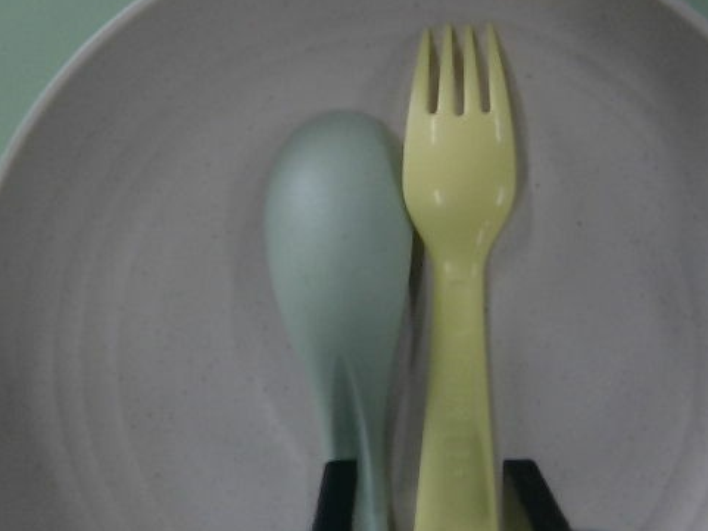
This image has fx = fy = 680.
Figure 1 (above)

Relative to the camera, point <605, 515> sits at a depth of seventeen centimetres.
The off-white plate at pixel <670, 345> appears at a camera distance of seventeen centimetres.
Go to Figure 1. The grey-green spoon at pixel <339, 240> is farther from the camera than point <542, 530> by three centimetres.
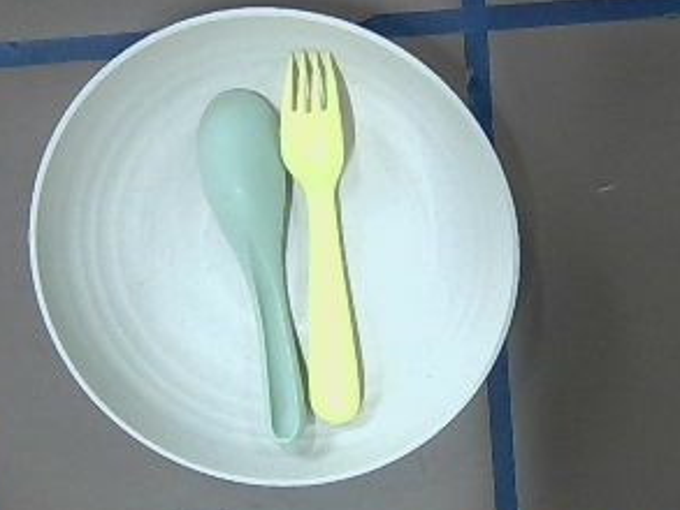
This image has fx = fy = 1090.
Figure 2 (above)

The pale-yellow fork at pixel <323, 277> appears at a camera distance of forty-six centimetres.
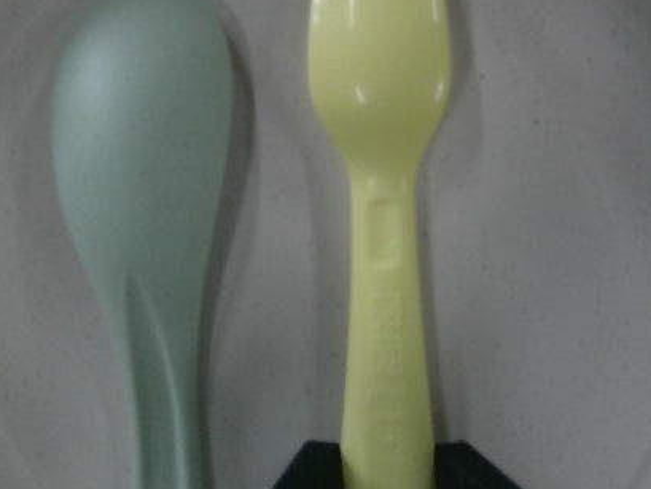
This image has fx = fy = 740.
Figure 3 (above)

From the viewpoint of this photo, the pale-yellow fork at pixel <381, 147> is fourteen centimetres away.
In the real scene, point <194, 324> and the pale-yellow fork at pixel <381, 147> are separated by five centimetres, point to point.
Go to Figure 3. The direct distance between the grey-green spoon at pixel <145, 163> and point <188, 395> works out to five centimetres.
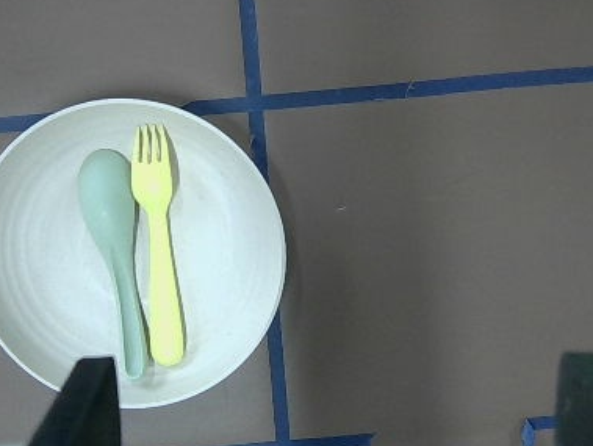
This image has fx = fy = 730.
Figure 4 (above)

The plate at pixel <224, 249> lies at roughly forty-eight centimetres from the camera.
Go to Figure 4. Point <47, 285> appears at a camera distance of forty-eight centimetres.
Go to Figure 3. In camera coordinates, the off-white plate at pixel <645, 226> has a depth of fifteen centimetres.
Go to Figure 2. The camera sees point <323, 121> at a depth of forty-four centimetres.
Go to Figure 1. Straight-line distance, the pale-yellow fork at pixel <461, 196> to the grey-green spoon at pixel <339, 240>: three centimetres.
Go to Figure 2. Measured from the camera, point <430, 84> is forty-two centimetres away.
